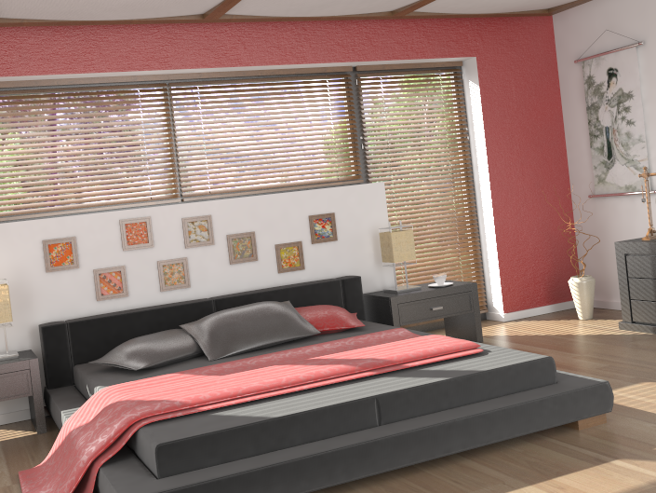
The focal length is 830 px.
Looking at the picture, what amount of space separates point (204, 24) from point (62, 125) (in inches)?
46.0

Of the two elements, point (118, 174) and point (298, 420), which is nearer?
point (298, 420)

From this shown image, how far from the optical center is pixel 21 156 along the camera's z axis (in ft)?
17.2

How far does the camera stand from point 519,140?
6681mm

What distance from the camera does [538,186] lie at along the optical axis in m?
6.76

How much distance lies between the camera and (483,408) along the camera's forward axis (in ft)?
11.5

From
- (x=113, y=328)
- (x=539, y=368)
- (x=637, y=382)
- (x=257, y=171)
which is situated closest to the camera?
(x=539, y=368)

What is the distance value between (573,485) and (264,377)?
1.38m

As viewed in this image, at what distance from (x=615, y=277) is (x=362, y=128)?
7.60 feet

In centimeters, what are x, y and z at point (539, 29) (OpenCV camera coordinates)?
(173, -177, 676)

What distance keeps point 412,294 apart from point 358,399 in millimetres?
2313

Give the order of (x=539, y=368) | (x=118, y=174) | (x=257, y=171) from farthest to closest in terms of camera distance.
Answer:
1. (x=257, y=171)
2. (x=118, y=174)
3. (x=539, y=368)

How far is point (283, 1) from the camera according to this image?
16.2 feet

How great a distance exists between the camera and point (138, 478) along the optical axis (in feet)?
9.99

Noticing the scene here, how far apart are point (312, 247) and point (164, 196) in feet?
3.57

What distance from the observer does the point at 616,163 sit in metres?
6.39

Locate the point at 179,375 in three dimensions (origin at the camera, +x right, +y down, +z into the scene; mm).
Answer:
(-740, 637, 4096)

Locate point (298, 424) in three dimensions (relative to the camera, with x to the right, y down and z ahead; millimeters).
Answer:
(-118, 695, 3255)

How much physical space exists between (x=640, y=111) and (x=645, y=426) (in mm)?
3166

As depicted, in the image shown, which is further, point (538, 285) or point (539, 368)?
point (538, 285)

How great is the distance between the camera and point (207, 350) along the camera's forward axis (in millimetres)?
4638

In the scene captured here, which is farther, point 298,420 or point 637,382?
point 637,382

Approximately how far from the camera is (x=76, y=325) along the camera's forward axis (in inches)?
194
